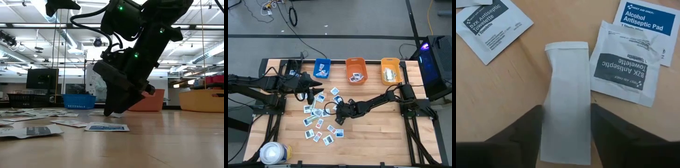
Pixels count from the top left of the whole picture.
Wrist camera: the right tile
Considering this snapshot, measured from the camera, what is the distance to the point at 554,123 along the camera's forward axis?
0.340 feet

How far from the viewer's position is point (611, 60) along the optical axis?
0.118 m

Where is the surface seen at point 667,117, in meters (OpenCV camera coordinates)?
(0.069, 0.023, 0.112)

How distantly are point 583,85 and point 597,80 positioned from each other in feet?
0.038

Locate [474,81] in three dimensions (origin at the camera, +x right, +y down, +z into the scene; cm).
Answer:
(-7.4, -0.2, 11.2)

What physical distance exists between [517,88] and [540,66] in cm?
2.4

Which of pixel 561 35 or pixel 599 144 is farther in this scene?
pixel 561 35

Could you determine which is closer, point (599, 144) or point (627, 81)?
point (599, 144)

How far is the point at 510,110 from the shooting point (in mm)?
109

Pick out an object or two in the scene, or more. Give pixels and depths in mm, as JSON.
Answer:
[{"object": "towelette packet", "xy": [624, 70], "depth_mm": 117}, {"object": "alcohol pad packet", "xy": [650, 21], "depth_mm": 126}, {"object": "long white strip", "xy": [565, 101], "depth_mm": 106}]

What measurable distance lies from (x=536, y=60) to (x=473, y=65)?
0.172ft

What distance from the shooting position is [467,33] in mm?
119

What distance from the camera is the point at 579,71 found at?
0.113 m

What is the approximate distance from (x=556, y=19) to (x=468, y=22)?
2.99 inches

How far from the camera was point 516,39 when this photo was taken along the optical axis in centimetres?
12.0

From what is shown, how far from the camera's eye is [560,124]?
104 millimetres

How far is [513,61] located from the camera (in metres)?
0.116

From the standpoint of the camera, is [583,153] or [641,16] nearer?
[583,153]
